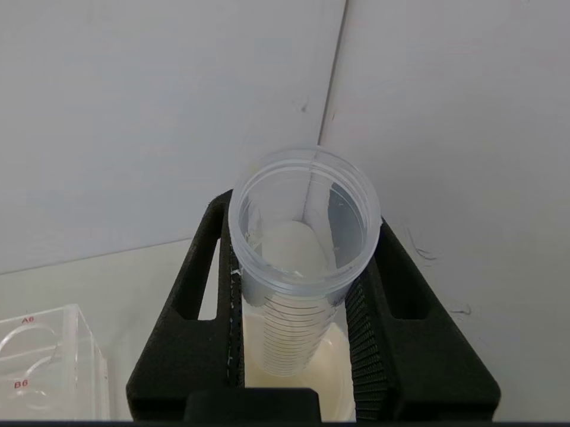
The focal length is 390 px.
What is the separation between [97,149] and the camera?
10.16 inches

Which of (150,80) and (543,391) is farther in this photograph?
(150,80)

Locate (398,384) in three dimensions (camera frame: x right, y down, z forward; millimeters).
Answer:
(22, 34, 78)

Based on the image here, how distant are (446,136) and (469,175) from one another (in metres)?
0.023

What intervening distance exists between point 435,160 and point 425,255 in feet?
0.189

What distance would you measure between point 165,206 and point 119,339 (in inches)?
4.31

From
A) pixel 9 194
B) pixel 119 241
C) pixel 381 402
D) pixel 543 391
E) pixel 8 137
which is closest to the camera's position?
pixel 381 402

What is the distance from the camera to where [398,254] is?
0.112 metres

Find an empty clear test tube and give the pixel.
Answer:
(304, 196)

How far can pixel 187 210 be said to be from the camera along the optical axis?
0.328 meters

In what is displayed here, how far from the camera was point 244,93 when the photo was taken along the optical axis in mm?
271

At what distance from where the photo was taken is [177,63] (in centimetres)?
23.9

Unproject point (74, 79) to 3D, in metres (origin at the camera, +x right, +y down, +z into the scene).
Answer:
(-0.125, -0.080, 0.221)

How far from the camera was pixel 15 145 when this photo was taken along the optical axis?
0.235 m

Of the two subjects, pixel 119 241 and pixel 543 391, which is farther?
pixel 119 241

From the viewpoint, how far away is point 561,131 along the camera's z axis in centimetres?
14.8

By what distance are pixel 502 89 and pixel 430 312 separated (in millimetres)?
118

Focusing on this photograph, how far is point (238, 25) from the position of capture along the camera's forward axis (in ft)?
0.777
